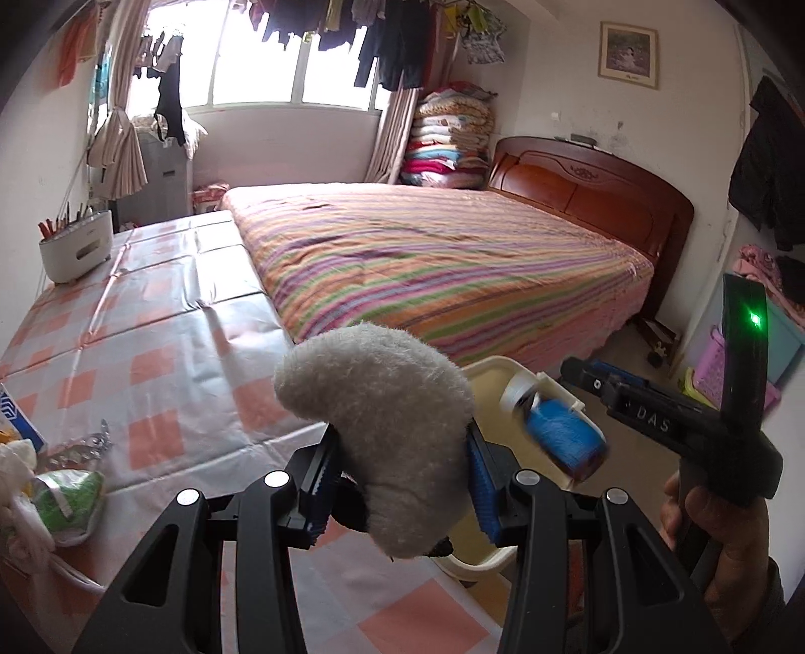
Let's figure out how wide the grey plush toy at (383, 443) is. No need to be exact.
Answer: Best guess: 0.05 m.
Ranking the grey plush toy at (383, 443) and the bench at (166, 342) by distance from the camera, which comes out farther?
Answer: That would be the bench.
